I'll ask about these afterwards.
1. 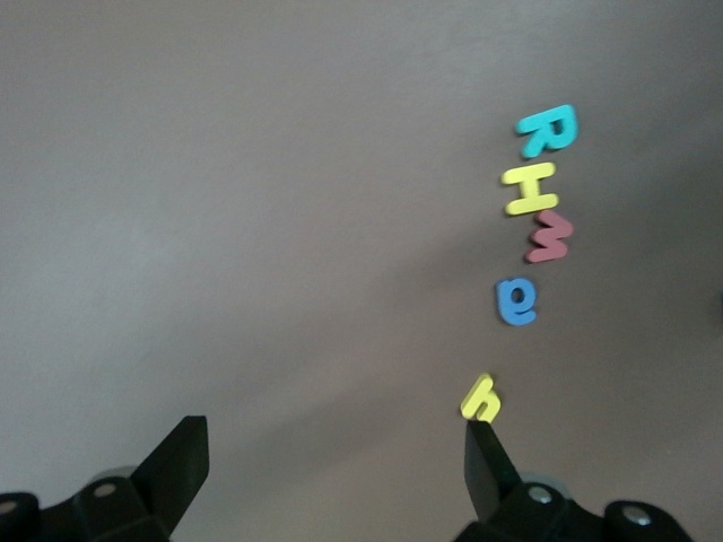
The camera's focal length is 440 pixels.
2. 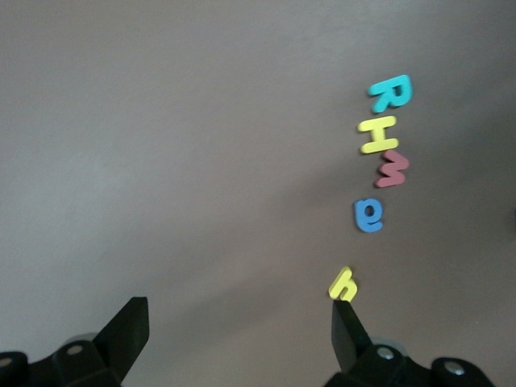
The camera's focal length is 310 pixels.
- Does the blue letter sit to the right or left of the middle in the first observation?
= right
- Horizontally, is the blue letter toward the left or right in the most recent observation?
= right
